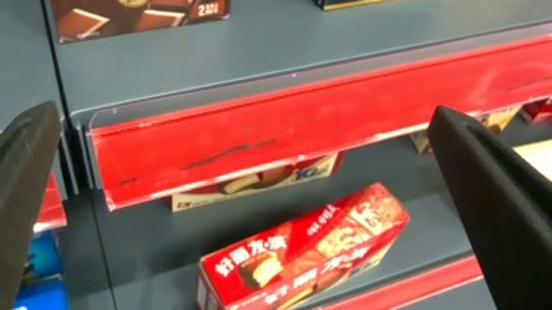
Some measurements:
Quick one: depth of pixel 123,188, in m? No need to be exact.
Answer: Around 0.19 meters.
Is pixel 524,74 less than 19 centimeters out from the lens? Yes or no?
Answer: No.
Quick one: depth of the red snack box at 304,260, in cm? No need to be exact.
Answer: Around 49 centimeters.
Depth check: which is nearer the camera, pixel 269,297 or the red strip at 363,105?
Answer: The red strip at 363,105 is closer to the camera.
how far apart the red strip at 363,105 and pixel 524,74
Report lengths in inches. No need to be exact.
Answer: Roughly 4 inches in a straight line.
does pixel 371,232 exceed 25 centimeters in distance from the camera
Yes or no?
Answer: Yes.
